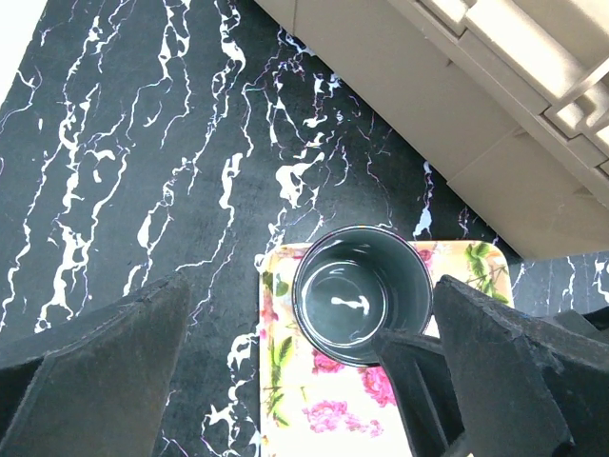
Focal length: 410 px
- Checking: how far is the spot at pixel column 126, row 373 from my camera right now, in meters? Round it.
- 0.10m.
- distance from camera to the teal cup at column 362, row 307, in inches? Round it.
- 12in.
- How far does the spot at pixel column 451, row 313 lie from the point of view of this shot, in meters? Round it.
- 0.13m.
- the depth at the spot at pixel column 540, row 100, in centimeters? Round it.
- 20cm.
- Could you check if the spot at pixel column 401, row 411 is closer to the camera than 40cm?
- Yes.
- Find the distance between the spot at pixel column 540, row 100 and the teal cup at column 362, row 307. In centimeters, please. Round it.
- 19cm.
